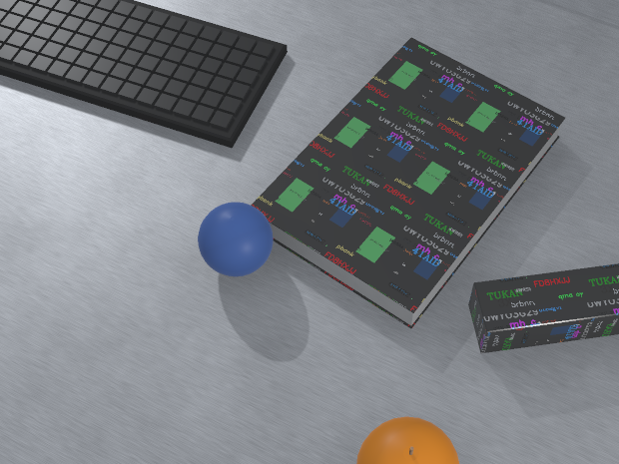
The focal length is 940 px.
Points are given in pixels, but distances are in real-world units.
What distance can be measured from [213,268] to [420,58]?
0.293m

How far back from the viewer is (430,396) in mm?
733

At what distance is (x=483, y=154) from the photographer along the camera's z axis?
825 mm

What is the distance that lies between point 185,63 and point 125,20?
0.088 m

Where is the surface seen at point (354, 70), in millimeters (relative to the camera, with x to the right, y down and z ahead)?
(45, -159, 920)

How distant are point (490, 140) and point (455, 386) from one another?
23.1cm

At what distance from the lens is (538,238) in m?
0.809

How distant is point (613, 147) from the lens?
86.1 cm

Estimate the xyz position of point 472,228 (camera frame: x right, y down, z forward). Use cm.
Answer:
(13.7, -0.3, 78.3)

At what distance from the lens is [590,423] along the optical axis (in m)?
0.717

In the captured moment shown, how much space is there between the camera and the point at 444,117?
84.9cm

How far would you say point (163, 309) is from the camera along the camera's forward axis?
2.563 ft

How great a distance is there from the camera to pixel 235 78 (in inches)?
35.40
